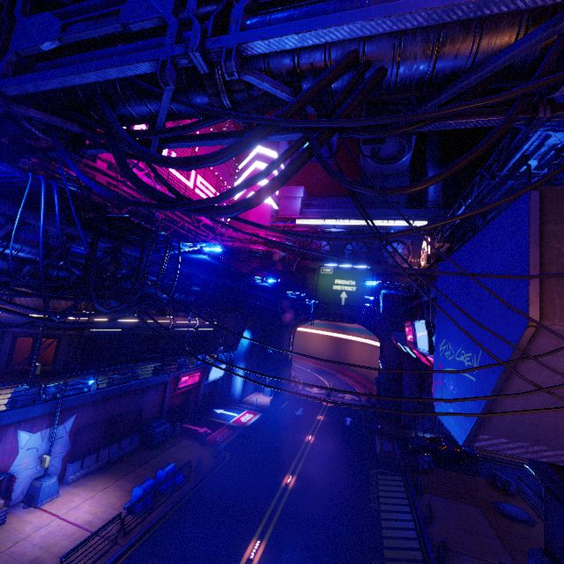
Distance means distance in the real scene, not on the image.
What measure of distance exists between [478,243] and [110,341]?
27943 mm

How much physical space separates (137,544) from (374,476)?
15.7 m

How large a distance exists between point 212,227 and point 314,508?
28206mm

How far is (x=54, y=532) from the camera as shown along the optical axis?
12281 mm

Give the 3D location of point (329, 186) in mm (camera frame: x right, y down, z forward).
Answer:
(8433, -17101, 50438)

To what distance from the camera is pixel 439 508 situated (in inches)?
684

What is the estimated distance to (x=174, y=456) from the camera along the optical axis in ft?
64.2

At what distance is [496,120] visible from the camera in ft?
15.2

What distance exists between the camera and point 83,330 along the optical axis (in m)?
21.7

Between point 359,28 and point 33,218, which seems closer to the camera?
point 359,28

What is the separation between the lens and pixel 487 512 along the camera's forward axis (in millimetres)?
17516

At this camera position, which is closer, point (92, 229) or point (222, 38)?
point (222, 38)

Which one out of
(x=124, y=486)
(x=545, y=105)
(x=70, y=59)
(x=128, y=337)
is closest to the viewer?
(x=545, y=105)

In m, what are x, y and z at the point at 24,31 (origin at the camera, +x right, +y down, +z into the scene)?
(-4.96, -4.82, 5.43)

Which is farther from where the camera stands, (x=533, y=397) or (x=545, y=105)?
(x=533, y=397)

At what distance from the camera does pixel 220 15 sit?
416cm

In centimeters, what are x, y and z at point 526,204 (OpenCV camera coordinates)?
(492, -157, 568)

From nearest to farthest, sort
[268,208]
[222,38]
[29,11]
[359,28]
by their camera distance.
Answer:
[359,28]
[222,38]
[29,11]
[268,208]

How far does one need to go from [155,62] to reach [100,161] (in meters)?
19.3

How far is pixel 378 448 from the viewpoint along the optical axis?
83.1 feet

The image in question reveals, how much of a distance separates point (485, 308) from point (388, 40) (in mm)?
6428

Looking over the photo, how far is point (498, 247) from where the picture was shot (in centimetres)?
678

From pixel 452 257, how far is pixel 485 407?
218 inches
